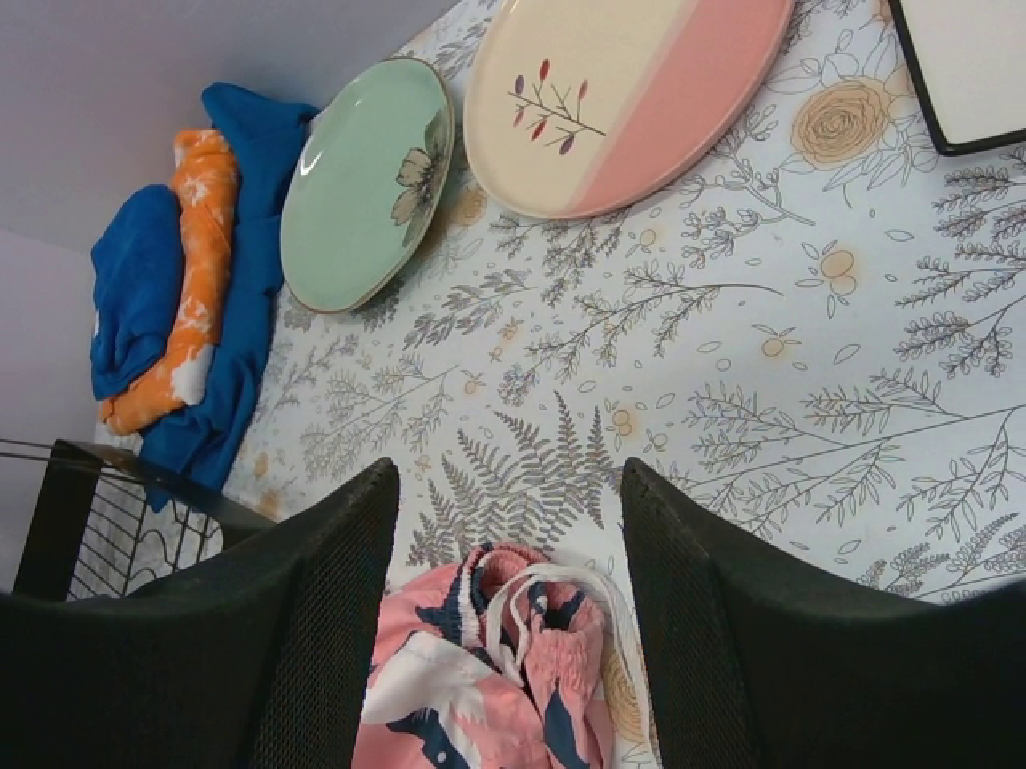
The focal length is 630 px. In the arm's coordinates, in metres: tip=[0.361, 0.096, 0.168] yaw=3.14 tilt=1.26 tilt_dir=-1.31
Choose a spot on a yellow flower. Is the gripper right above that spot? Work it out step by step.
Yellow flower: pixel (842, 120)
Where the gripper would land: (744, 519)
Offset right in the picture ≈ 0.063 m
Offset up in the picture ≈ 0.166 m
Picture right, in the arm's axes = (cos(yaw), sin(yaw)) = (cos(3.14), sin(3.14)) = (-1.000, 0.002)
Picture up, in the arm's axes = (-sin(yaw), cos(yaw)) = (-0.002, -1.000)
Move = offset right × picture right + offset up × picture up = 0.063 × (-1.000, 0.002) + 0.166 × (-0.002, -1.000) = (-0.063, -0.166) m
Target = tip + move = (0.361, 0.096) + (-0.063, -0.166) = (0.298, -0.070) m
Length of the move = √((-0.063)² + (-0.166)²) = 0.178 m
Lined up (within 0.02 m)? 0.178 ≥ 0.02, so no
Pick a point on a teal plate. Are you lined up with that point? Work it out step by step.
Teal plate: pixel (375, 159)
Where the gripper would land: (744, 519)
Offset right in the picture ≈ -0.244 m
Offset up in the picture ≈ 0.285 m
Picture right, in the arm's axes = (cos(yaw), sin(yaw)) = (cos(3.14), sin(3.14)) = (-1.000, 0.002)
Picture up, in the arm's axes = (-sin(yaw), cos(yaw)) = (-0.002, -1.000)
Move = offset right × picture right + offset up × picture up = -0.244 × (-1.000, 0.002) + 0.285 × (-0.002, -1.000) = (0.243, -0.285) m
Target = tip + move = (0.361, 0.096) + (0.243, -0.285) = (0.604, -0.189) m
Length of the move = √(0.243² + (-0.285)²) = 0.375 m
Lined up (within 0.02 m)? 0.375 ≥ 0.02, so no
